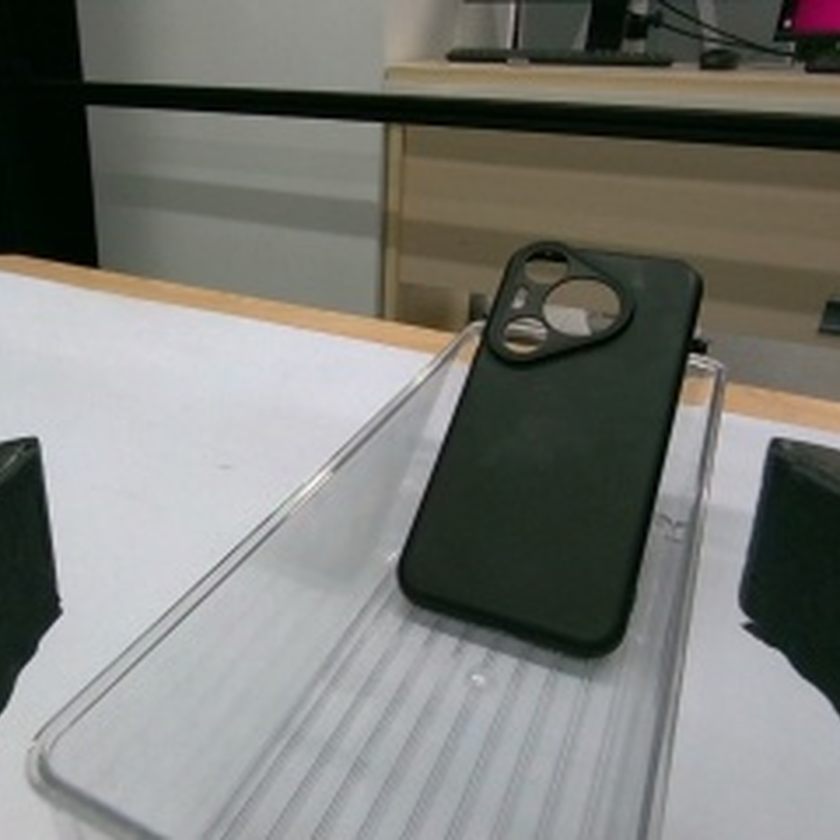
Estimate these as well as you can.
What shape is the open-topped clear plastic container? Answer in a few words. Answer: A long rectangular tray
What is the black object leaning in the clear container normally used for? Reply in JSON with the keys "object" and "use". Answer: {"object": "phone case", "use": "protecting a phone from scratches and drops"}
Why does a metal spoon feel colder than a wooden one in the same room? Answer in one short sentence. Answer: Metal conducts heat away from your hand faster than wood does.
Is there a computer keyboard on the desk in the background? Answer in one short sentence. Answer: Yes, there is a keyboard on the desk in the background.
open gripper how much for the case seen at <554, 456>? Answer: I'd say 7.4 cm.
